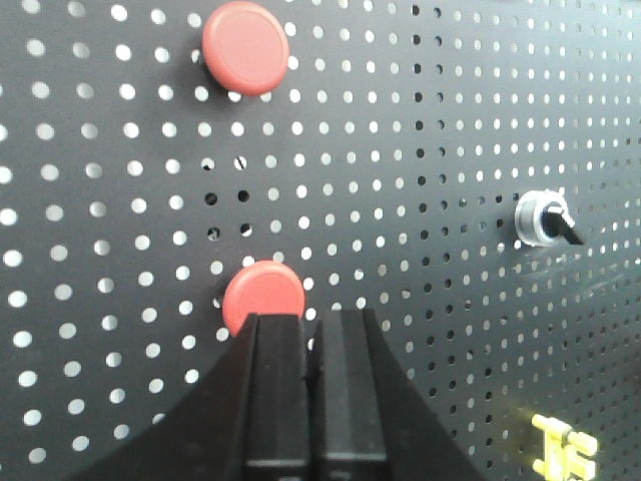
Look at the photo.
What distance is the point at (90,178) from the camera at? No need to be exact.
The depth is 21 cm.
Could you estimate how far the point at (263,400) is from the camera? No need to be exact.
Close to 8 cm.
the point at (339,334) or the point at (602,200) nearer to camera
The point at (339,334), by the look of it.
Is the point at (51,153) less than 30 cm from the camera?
Yes.
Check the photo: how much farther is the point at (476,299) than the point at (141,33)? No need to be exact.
Something like 11 cm.
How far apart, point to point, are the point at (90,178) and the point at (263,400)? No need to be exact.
Best guess: 16 cm.
